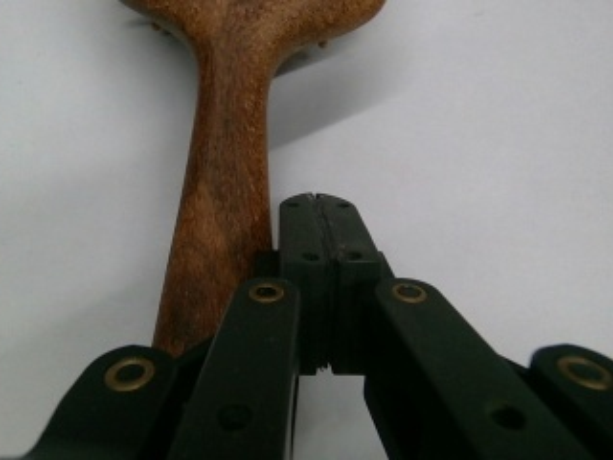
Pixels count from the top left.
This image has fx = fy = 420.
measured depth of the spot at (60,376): 4 inches
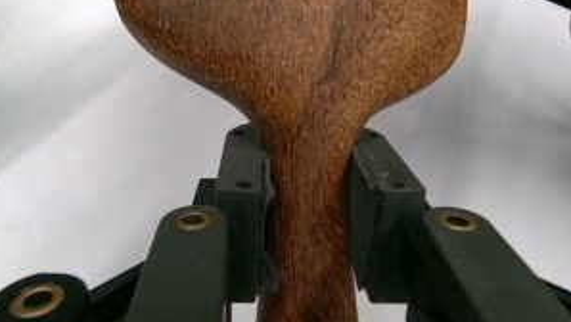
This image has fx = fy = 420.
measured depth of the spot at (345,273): 3 inches
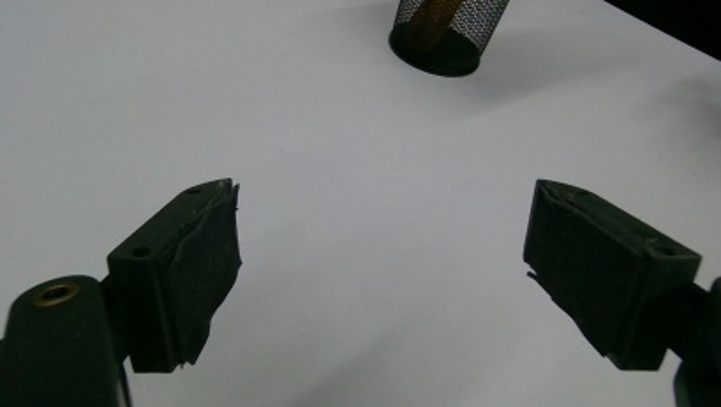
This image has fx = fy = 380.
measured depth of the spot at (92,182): 7 inches
